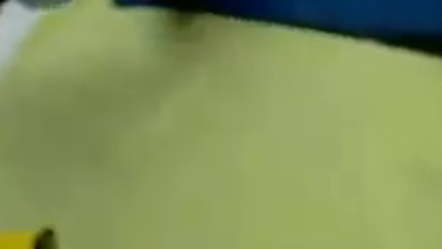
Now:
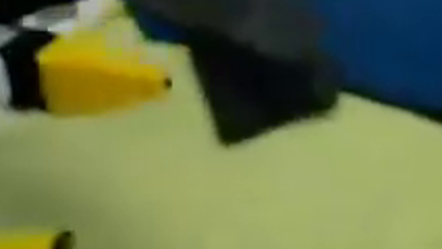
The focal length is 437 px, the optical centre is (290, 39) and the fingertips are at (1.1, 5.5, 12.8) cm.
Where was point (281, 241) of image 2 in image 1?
[263, 181]
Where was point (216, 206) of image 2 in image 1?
[199, 155]
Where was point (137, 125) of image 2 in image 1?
[120, 91]
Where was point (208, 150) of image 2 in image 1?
[189, 104]
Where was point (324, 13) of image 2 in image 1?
out of view
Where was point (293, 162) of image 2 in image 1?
[270, 106]
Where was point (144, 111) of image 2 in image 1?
[124, 76]
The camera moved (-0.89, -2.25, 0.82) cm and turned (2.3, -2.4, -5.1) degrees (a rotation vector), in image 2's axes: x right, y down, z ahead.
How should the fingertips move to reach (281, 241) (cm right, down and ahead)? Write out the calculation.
Same point in image 1: (263, 181)
Lens distortion: too large to triangulate
Depth ≈ 19.4 cm
Right of the camera ≈ -0.5 cm
Down from the camera ≈ 9.7 cm
From the fingertips = (right, down, depth) - fingertips = (-0.5, 9.7, 19.4) - (1.1, 5.5, 12.8) = (-1.6, 4.2, 6.6) cm
Between the fingers? no
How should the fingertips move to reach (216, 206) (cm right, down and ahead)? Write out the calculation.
Same point in image 1: (199, 155)
Lens distortion: too large to triangulate
Depth ≈ 21.5 cm
Right of the camera ≈ -3.9 cm
Down from the camera ≈ 8.7 cm
From the fingertips = (right, down, depth) - fingertips = (-3.9, 8.7, 21.5) - (1.1, 5.5, 12.8) = (-5.0, 3.2, 8.7) cm
Between the fingers? no
